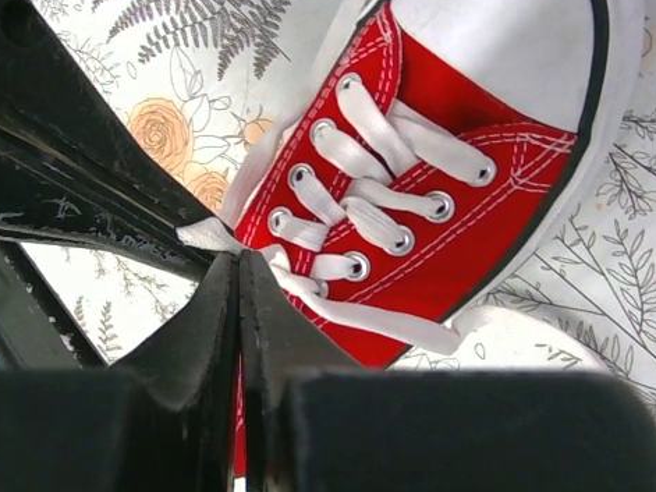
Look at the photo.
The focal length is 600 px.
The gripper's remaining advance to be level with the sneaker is 3.7 cm.
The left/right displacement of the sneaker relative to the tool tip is 5.1 cm to the right.
